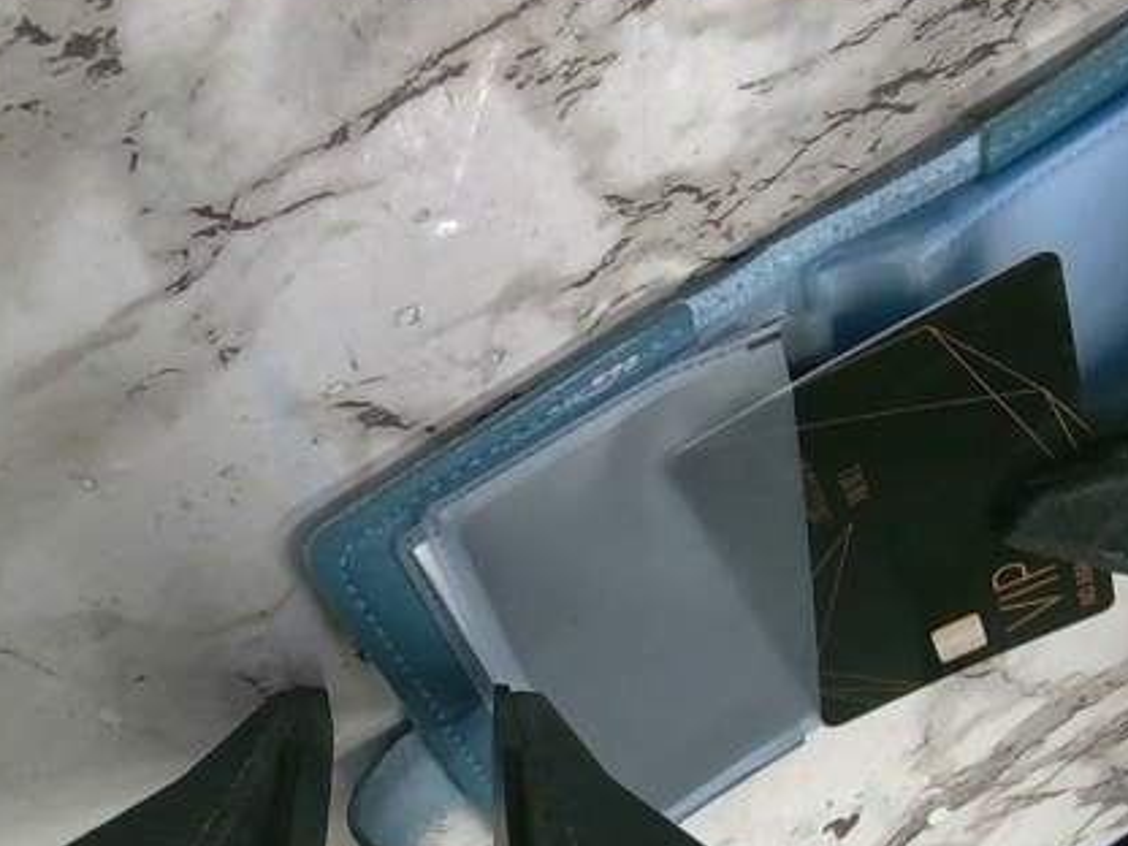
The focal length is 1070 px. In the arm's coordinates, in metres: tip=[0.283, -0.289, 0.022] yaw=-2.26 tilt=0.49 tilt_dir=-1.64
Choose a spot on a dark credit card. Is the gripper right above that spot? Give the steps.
Dark credit card: at (939, 416)
Going straight down, the gripper lands at: (398, 698)
Gap right in the image ~ 0.079 m
Gap up in the image ~ 0.034 m
Image right, in the arm's axes = (cos(yaw), sin(yaw)) = (cos(-2.26), sin(-2.26)) = (-0.636, -0.772)
Image up, in the arm's axes = (-sin(yaw), cos(yaw)) = (0.772, -0.636)
Move = gap right * image right + gap up * image up = 0.079 * (-0.636, -0.772) + 0.034 * (0.772, -0.636) = (-0.024, -0.083) m
Goal = tip + move = (0.283, -0.289) + (-0.024, -0.083) = (0.259, -0.372) m
Distance to move = sqrt((-0.024)**2 + (-0.083)**2) = 0.086 m
Lined up (within 0.02 m)? 0.086 >= 0.02, so no
